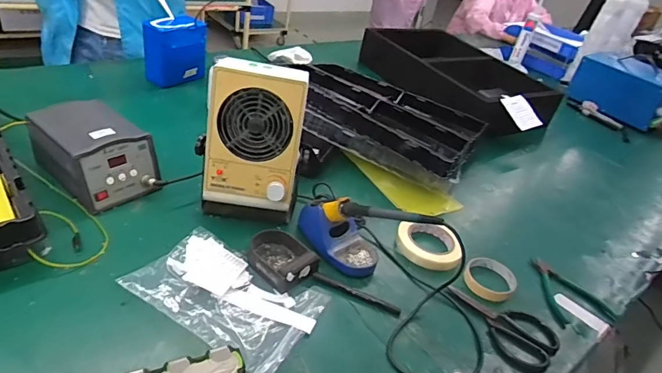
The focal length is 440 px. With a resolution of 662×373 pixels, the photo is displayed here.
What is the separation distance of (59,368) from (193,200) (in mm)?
324

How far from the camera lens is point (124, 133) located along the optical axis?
27.94 inches

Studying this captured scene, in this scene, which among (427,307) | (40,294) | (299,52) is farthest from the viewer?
(299,52)

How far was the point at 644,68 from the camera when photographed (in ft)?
4.738

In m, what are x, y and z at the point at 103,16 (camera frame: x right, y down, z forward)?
(-0.604, -0.451, 1.170)

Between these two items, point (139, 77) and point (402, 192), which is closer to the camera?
point (402, 192)

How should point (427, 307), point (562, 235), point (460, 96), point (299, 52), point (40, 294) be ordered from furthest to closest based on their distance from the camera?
point (299, 52), point (460, 96), point (562, 235), point (427, 307), point (40, 294)

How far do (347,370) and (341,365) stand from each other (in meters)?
0.010

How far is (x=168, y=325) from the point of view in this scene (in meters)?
0.552

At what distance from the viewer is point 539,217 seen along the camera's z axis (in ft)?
3.002

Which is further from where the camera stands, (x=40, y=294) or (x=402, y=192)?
(x=402, y=192)

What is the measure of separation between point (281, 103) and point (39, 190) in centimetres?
41.8

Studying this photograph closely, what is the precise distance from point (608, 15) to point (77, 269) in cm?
167.5

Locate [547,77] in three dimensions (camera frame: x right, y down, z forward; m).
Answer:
(0.821, -0.412, 1.669)

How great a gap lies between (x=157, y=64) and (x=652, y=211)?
1.217 m

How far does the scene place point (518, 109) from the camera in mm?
1121

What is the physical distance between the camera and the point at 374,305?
632mm

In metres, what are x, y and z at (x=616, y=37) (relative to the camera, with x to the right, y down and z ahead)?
(0.999, -0.522, 1.543)

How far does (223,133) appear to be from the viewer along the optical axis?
65.9 cm

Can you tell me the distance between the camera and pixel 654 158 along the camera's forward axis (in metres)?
1.274

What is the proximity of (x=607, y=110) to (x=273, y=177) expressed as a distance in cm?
135.1

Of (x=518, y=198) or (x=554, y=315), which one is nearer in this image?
(x=554, y=315)

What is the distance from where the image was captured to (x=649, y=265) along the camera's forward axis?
842mm
